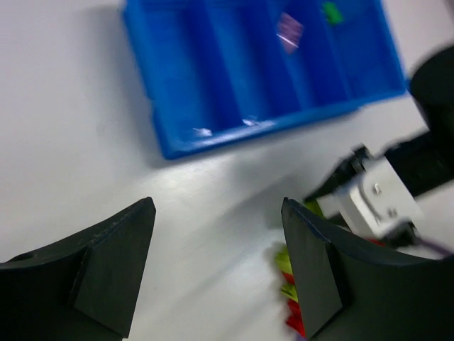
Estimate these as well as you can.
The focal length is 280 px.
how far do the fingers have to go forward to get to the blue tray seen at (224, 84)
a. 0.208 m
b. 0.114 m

a

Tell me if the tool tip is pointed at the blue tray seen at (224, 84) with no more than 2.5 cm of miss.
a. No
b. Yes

a

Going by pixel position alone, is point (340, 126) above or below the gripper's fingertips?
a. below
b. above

b

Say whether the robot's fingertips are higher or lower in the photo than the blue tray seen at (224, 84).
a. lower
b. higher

a

